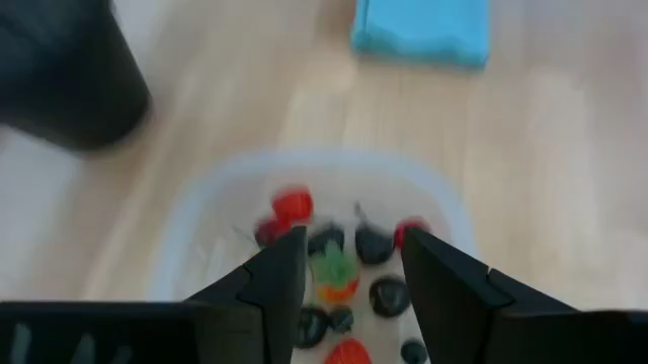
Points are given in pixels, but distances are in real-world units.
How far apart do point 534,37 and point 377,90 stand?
144 mm

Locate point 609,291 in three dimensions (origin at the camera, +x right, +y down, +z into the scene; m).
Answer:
(0.169, 0.063, 0.194)

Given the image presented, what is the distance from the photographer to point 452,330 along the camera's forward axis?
0.073 meters

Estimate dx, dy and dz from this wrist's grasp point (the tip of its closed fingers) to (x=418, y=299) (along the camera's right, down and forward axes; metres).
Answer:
(0.015, 0.013, -0.019)

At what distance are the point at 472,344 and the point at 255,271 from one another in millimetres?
48

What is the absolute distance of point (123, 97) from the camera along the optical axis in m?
0.222

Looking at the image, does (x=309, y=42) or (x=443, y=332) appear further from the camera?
(x=309, y=42)

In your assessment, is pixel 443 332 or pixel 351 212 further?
pixel 351 212

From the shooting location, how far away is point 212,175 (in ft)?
0.741

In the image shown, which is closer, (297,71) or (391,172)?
(391,172)

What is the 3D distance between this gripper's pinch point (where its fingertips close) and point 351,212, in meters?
0.105

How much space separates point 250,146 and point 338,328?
0.443ft

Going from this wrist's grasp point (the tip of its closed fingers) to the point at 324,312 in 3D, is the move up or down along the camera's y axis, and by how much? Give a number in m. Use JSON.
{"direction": "down", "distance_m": 0.048}

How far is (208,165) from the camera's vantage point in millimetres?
229

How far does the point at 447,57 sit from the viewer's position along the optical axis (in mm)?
259

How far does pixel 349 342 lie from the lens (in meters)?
0.168

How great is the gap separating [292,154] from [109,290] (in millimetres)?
141

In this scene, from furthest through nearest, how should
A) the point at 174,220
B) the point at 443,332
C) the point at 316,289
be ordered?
1. the point at 174,220
2. the point at 316,289
3. the point at 443,332

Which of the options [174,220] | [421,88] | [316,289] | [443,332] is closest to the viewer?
[443,332]

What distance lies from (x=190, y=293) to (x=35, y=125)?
0.455 ft

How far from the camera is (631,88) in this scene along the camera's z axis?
0.249 meters

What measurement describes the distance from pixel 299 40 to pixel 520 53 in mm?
182

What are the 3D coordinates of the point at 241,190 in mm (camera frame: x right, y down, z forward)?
(-58, 3, 221)

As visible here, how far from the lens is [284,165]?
228 millimetres

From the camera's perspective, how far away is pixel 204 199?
0.219 meters

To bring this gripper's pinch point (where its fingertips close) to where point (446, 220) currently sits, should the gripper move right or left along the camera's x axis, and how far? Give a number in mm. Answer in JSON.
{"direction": "right", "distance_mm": 67}

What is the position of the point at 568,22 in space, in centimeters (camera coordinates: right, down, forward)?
(20.5, -13.9, 27.5)
